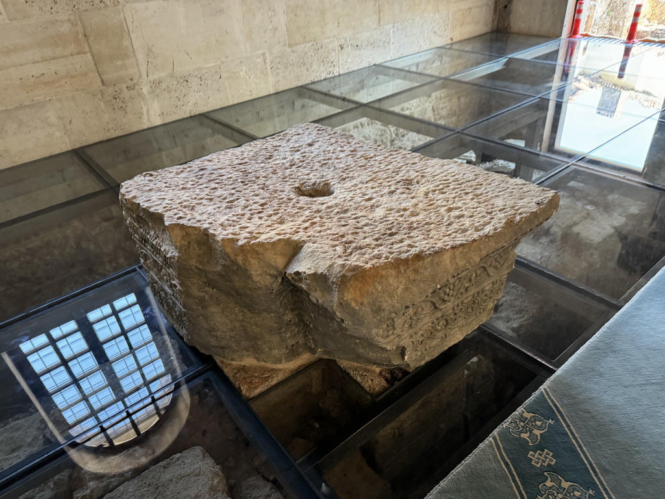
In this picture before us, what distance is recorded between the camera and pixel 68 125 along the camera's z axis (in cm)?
387

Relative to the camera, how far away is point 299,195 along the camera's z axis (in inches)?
73.6

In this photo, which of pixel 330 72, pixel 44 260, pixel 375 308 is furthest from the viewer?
pixel 330 72

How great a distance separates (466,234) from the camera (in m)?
1.52

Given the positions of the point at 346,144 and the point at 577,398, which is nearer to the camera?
the point at 577,398

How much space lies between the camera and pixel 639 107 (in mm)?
4074

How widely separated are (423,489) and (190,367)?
963mm

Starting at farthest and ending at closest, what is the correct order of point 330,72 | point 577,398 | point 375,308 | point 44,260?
point 330,72
point 44,260
point 577,398
point 375,308

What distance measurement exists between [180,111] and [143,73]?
0.44 metres

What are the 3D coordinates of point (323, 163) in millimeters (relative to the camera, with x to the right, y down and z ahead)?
(-34, -336, 2018)

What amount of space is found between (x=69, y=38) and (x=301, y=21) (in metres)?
1.99

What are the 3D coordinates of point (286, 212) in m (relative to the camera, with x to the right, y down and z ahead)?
(-0.15, -0.12, 1.70)

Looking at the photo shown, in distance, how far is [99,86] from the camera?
388cm

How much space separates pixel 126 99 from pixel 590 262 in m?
3.46

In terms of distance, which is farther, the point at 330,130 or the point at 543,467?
the point at 330,130

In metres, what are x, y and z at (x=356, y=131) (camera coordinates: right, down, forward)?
(0.18, -0.87, 3.82)

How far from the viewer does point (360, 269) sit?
53.9 inches

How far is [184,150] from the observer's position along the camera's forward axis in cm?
379

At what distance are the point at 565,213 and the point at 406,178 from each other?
1402mm

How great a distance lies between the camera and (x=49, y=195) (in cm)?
336

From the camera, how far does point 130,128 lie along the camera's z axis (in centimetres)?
415

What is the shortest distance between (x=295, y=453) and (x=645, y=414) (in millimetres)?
1139
